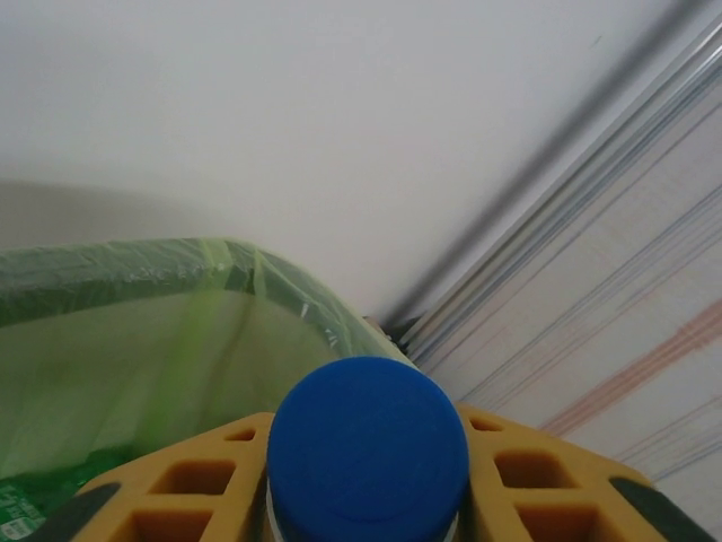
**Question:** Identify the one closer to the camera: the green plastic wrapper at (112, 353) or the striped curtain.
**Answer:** the green plastic wrapper

